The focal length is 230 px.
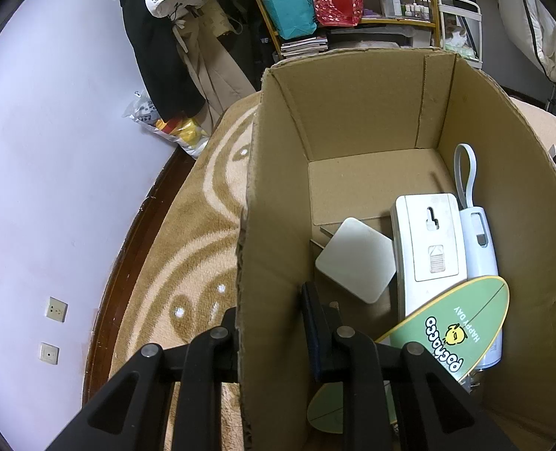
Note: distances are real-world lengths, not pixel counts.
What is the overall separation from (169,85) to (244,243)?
902 mm

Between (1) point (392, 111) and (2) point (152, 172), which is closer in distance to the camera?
(1) point (392, 111)

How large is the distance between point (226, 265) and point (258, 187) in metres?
0.14

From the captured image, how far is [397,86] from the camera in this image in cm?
13.1

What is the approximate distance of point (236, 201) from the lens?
25.6cm

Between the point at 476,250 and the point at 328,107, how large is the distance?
14.8cm

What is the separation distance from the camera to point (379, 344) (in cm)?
7.1

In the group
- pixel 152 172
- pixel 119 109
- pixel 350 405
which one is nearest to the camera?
pixel 350 405

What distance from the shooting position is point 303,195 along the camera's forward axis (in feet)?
0.56

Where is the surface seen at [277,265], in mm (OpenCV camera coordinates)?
(0, 18, 101)

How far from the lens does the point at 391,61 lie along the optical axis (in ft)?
0.38

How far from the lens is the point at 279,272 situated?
10.2cm

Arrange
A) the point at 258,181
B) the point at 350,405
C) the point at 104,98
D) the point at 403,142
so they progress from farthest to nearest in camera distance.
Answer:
the point at 104,98 → the point at 403,142 → the point at 258,181 → the point at 350,405

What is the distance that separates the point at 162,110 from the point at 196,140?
22.7 centimetres

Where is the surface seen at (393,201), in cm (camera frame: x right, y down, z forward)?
(9.6, -2.0, 17.4)

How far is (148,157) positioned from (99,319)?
785 mm

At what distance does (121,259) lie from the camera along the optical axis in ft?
2.77

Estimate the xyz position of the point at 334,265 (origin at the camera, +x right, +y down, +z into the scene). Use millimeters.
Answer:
(37, 26, 147)

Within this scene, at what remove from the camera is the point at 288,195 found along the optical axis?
13.2cm

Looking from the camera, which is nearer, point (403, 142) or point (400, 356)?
point (400, 356)

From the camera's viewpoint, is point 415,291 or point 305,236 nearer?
point 415,291

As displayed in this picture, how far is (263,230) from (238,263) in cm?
2.2

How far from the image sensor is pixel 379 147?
19.1cm
